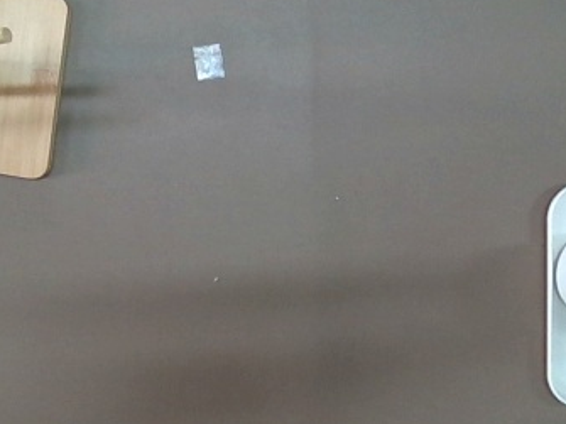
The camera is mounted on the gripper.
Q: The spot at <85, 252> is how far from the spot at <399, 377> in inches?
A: around 12.5 in
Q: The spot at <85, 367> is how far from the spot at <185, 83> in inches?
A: around 10.9 in
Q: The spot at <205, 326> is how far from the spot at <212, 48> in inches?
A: around 10.0 in
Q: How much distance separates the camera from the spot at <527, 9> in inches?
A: around 23.6 in
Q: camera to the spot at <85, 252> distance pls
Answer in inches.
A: around 23.4 in
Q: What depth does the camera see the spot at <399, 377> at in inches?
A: around 24.5 in
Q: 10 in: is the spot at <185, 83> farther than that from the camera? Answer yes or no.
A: yes
